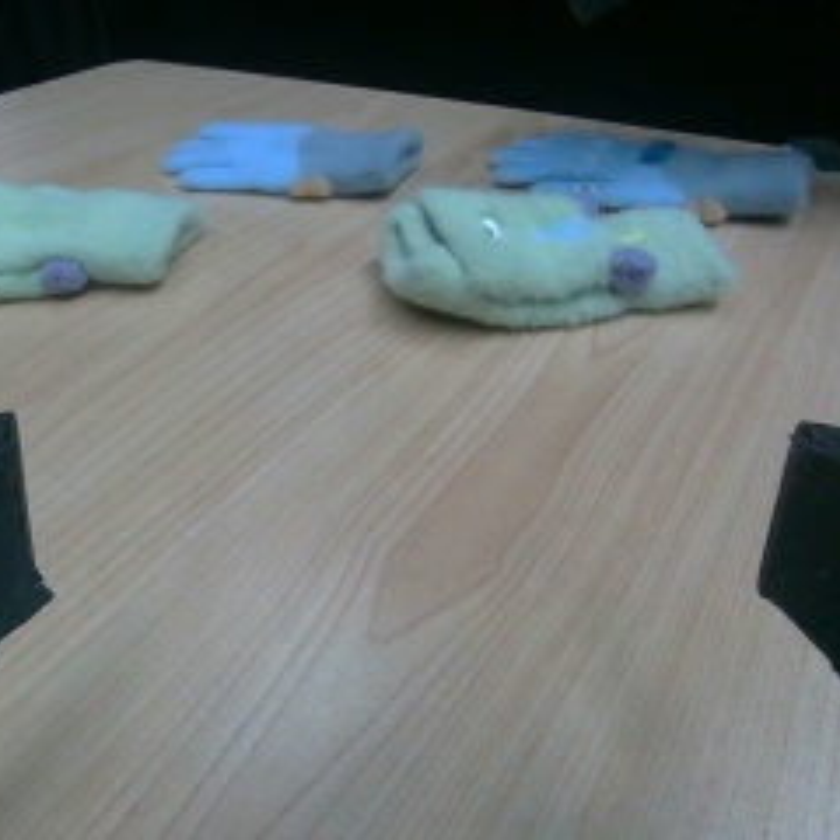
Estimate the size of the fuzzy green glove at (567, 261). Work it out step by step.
Actual size ≈ 11.7 cm
Endpoints: (383, 254), (732, 269)
Apparent size = √((732 − 383)² + (269 − 254)²) = 349 px
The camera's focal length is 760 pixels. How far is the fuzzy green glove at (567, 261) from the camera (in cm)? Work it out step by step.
Depth = focal length × actual size ÷ apparent size = 760 × 11.7 ÷ 349 = 25.5 cm
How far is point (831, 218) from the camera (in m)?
0.315
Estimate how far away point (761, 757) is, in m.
0.132
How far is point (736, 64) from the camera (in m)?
0.426
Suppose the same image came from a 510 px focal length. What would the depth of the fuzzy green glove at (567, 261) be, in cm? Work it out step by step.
Depth = focal length × actual size ÷ apparent size = 510 × 11.7 ÷ 349 = 17.1 cm
